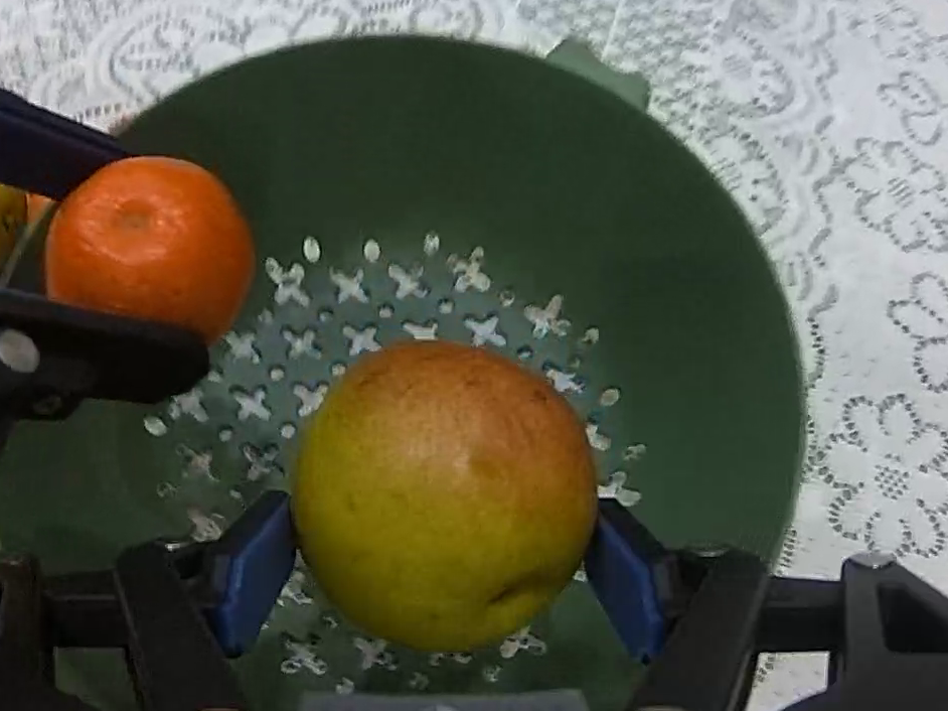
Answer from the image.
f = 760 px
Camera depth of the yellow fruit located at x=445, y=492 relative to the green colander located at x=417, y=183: closer.
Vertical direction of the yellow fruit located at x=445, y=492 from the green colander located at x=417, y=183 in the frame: down
